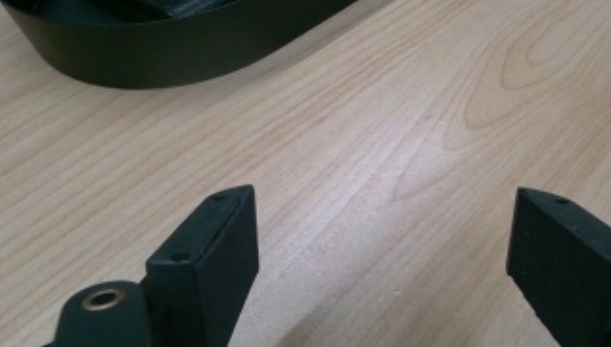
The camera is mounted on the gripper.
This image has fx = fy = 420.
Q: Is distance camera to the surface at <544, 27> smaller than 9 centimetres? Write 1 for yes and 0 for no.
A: 0
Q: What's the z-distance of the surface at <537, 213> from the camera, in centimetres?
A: 8.1 centimetres
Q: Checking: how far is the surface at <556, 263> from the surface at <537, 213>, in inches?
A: 0.4 inches
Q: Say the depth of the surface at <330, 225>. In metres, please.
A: 0.139 metres
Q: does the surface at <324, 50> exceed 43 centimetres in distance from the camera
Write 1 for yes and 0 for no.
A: 0
